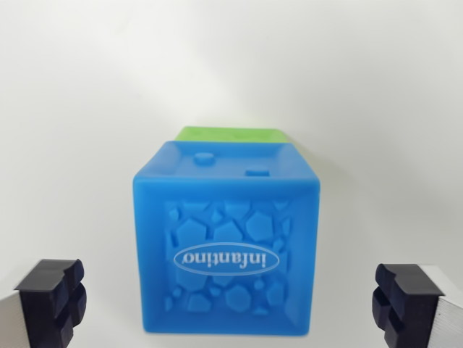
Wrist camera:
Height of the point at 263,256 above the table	9.9cm
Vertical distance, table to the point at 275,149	5.3cm
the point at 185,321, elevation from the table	10.0cm
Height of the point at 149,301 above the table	10.1cm
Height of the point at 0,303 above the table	12.8cm
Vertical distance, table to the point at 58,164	0.0cm
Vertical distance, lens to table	19.9cm
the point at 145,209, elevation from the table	10.0cm
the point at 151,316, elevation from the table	10.1cm
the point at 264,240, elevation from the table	9.9cm
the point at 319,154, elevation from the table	0.0cm
